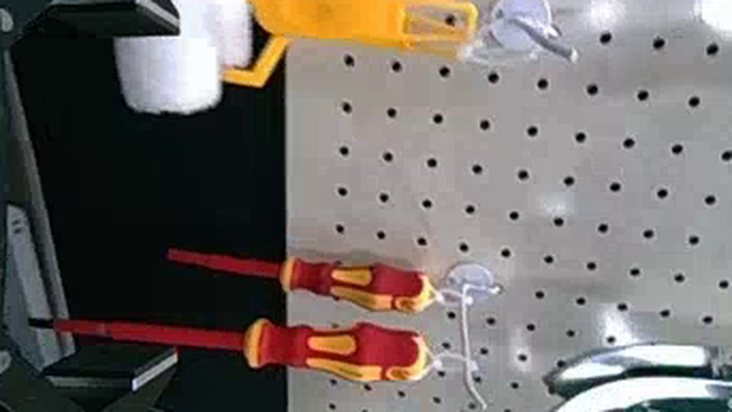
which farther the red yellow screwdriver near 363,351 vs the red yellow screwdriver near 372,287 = red yellow screwdriver near 372,287
